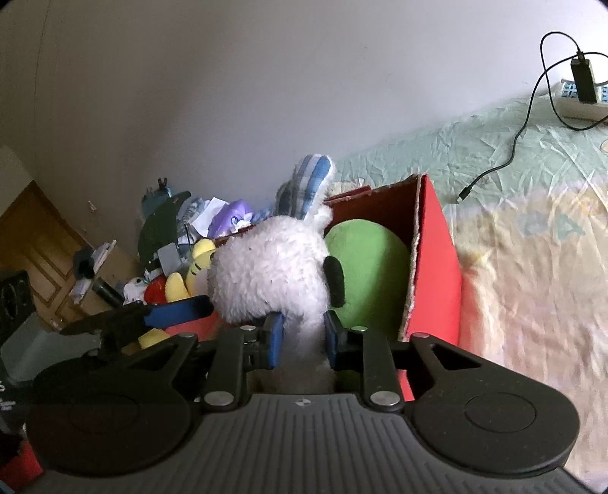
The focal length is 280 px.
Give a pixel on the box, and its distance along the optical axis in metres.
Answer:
(433, 266), 0.162 metres

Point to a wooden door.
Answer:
[38,236]

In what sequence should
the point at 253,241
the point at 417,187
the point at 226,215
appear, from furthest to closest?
the point at 226,215
the point at 417,187
the point at 253,241

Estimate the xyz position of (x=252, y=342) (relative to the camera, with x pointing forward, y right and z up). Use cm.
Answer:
(9.3, -1.8, -3.3)

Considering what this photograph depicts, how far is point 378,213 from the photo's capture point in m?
0.236

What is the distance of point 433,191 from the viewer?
199 millimetres

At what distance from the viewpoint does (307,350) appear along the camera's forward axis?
0.121 metres

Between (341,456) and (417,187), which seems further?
(417,187)

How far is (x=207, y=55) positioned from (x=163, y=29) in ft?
0.546

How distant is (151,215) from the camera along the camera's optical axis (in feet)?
2.539

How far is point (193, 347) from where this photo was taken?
0.267 feet

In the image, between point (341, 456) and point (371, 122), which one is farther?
point (371, 122)

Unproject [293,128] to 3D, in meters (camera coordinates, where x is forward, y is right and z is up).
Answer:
(0.633, -0.025, 0.283)

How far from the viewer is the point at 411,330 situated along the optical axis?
0.121 meters

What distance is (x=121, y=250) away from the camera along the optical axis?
1.119 m

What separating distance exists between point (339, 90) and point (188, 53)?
397 mm

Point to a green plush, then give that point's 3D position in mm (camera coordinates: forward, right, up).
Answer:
(369, 266), at (156, 36, -11)

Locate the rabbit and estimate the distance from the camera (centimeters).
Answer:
[266,274], 11.8 centimeters

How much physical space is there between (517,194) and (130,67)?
38.68 inches

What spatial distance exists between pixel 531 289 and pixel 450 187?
0.205m

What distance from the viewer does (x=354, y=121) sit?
0.569 metres
